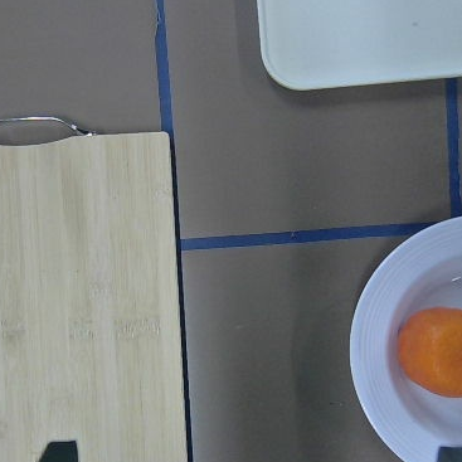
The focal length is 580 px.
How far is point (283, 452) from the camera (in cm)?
51.4
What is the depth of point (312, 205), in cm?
50.3
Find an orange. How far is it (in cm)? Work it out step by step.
Pixel: (450, 348)
Endpoints: (450, 309), (450, 397)
Size in the image = 397 - 309 = 88 px
Actual size ~ 7.0 cm
Depth = focal length * actual size / size in the image = 580 * 7.0 / 88 = 46.1 cm
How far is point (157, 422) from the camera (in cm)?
50.5
